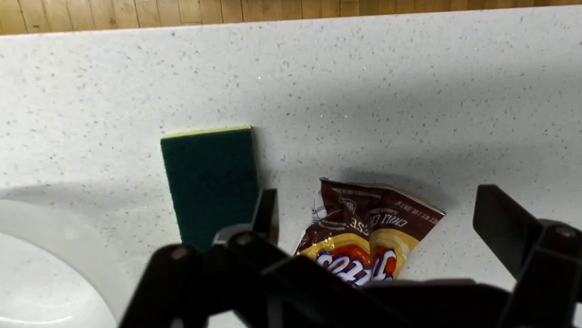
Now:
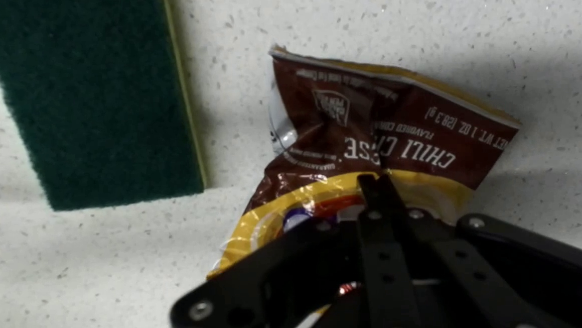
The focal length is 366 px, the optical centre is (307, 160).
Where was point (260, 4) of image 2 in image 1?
[299, 149]
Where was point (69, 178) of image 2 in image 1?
[198, 242]
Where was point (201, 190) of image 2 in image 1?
hidden
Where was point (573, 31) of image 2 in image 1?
[462, 155]
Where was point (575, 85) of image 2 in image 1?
[467, 181]
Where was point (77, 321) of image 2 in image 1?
hidden
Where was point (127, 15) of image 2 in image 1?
[238, 164]
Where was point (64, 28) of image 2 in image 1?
[207, 171]
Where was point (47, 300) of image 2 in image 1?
hidden
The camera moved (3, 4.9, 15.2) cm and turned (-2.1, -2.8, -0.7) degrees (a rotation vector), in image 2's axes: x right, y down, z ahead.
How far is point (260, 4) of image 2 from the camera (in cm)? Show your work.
In image 1: (299, 149)
Lens distortion: small
Without the rotation = (299, 149) rotated by (2.1, 2.8, 0.7) degrees = (317, 136)
Parallax in y = 136 - 4 = 132 px
Pixels from centre = 136 - 160 = -24 px
Depth = (focal length * move down - pixels from centre * move ahead) / parallax = (366 * 4.9 - (-24) * 15.2) / 132 = (1793.4 - (-364.8)) / 132 = 2158.2 / 132 = 16.3 cm
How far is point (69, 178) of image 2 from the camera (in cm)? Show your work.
In image 1: (198, 242)
Lens distortion: small
Without the rotation = (198, 242) rotated by (2.1, 2.8, 0.7) degrees = (217, 226)
Parallax in x = 217 - 69 = 148 px
Pixels from centre = 217 - 307 = -90 px
Depth = (focal length * move right - pixels from centre * move ahead) / parallax = (366 * 3 - (-90) * 15.2) / 148 = (1098 - (-1368)) / 148 = 2466 / 148 = 16.7 cm
